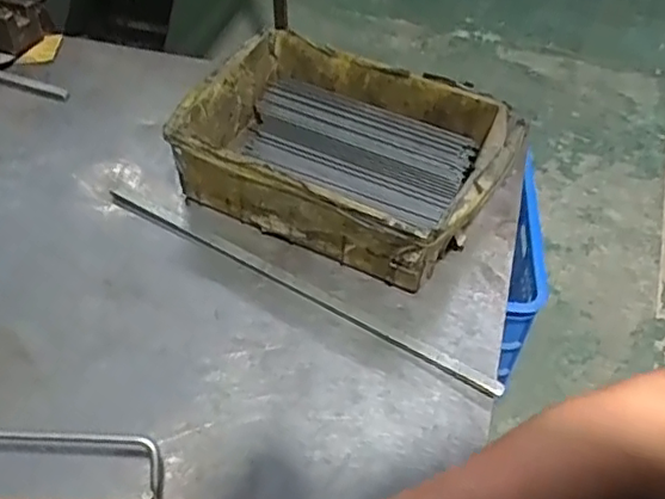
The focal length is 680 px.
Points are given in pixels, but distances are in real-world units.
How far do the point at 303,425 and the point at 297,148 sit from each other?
0.27 m

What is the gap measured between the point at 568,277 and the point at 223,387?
43.17 inches

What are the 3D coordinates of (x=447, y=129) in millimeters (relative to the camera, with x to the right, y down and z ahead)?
(103, -107, 602)

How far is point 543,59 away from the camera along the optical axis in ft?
6.43

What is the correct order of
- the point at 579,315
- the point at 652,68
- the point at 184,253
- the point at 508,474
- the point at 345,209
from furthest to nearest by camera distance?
the point at 652,68
the point at 579,315
the point at 184,253
the point at 345,209
the point at 508,474

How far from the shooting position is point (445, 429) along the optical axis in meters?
0.46

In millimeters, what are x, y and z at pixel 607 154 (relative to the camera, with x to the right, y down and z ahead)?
(695, -240, 1700)

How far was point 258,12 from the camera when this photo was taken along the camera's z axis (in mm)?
2228

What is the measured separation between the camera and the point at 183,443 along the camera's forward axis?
1.468 ft

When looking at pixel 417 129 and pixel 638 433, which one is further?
pixel 417 129

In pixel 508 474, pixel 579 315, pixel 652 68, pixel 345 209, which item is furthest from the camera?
pixel 652 68

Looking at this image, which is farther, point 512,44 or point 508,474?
point 512,44

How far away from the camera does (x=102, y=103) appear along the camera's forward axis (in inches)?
26.69

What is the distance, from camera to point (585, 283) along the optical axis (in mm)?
1404

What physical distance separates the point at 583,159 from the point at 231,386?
143.2 centimetres

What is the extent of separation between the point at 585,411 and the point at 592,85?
1.71 metres

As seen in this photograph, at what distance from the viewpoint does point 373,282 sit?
536 millimetres

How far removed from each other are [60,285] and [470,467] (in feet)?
1.14

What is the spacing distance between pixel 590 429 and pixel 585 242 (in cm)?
123.4

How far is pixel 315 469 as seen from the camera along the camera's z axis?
0.44 m

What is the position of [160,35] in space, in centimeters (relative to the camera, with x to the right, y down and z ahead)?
(-51.2, -63.8, 201.2)

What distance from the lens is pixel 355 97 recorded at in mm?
633

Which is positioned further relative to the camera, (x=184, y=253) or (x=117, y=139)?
(x=117, y=139)
